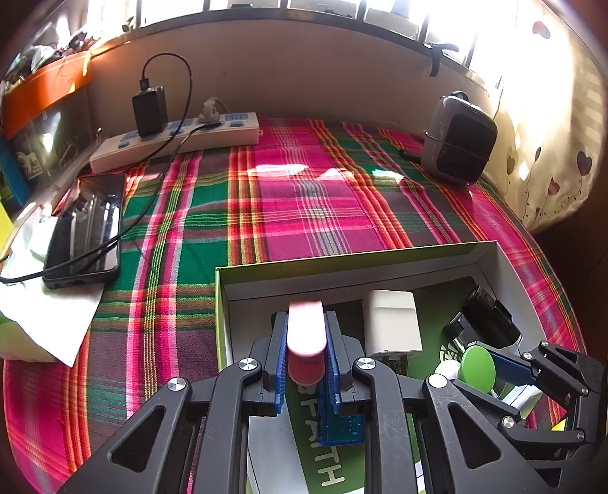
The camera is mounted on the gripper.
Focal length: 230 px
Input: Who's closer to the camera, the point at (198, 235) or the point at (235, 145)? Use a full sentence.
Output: Of the point at (198, 235) and the point at (235, 145), the lower depth value goes to the point at (198, 235).
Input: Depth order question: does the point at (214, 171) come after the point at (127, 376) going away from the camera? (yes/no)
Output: Yes
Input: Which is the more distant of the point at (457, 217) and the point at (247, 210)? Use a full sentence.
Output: Ranking the point at (457, 217) and the point at (247, 210) by depth, the farther comes out as the point at (457, 217).
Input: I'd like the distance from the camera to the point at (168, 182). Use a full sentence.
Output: The image puts the point at (168, 182) at a depth of 216mm.
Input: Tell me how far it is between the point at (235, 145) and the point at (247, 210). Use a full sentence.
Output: Between the point at (235, 145) and the point at (247, 210), the distance is 138mm.
